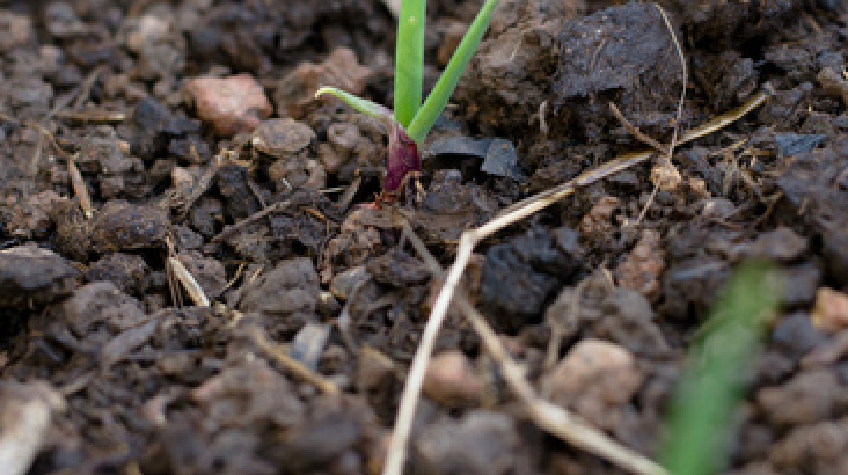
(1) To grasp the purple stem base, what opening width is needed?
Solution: 0.6 cm
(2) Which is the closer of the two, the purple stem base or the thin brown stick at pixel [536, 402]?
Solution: The thin brown stick
